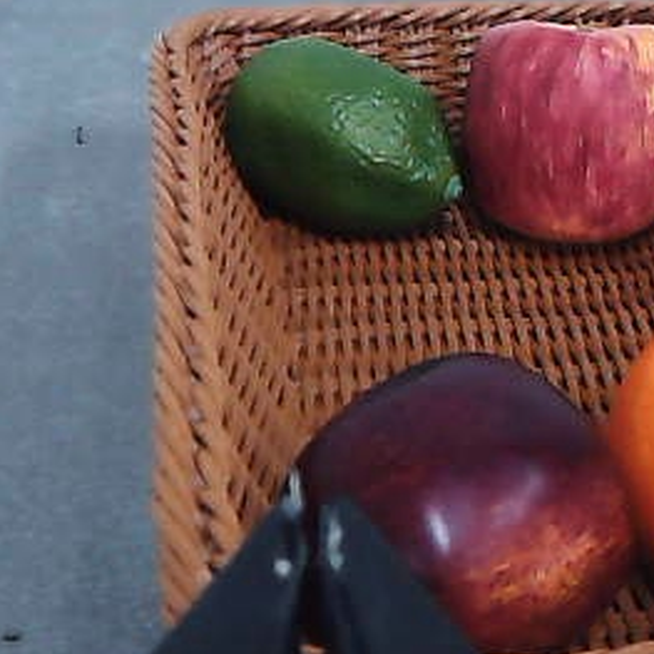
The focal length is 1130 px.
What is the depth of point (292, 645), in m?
0.100
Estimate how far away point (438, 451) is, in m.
0.202
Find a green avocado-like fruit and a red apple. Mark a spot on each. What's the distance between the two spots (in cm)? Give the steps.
Green avocado-like fruit: pixel (341, 135), depth ≈ 34.4 cm
Red apple: pixel (578, 130), depth ≈ 33.0 cm
Gap across the image ≈ 6.9 cm
Depth gap = 34.4 - 33.0 = 1.4 cm
Total distance = √(gap across the image² + depth gap²) = √(6.9² + 1.4²) = 7.0 cm
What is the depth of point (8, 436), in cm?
30.7
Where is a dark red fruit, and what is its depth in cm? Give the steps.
Location: (473, 501)
Edge pixels: (374, 386), (608, 602)
Span in pixels = √((608 - 374)² + (602 - 386)²) = 318 px
True span ≈ 5.8 cm
Depth = focal length × true span / span in pixels = 1130 × 5.8 / 318 = 20.6 cm
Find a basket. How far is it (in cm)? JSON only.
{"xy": [217, 414], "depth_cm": 21.7}
